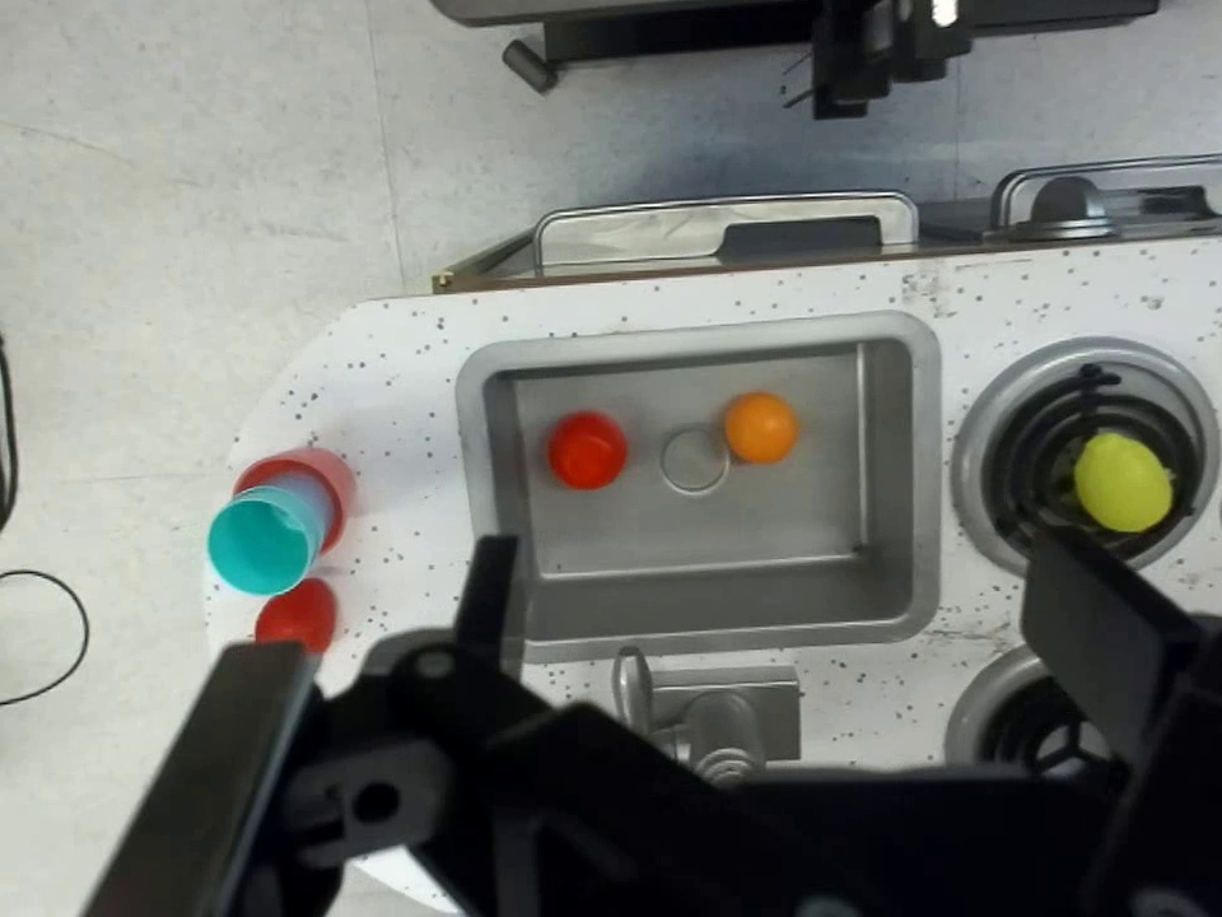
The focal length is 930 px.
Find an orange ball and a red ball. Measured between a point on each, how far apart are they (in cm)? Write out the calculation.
Orange ball: at (763, 428), depth ≈ 53.0 cm
Red ball: at (588, 448), depth ≈ 53.5 cm
Difference in the image plane ≈ 10.0 cm
Depth difference = 53.5 − 53.0 = 0.5 cm
Total distance = √(difference in the image plane² + depth difference²) = √(10.0² + 0.5²) = 10.0 cm
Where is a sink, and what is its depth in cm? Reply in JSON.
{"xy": [620, 535], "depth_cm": 57.8}
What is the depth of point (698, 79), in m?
0.99
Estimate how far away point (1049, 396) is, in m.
0.49
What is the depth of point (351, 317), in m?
0.48
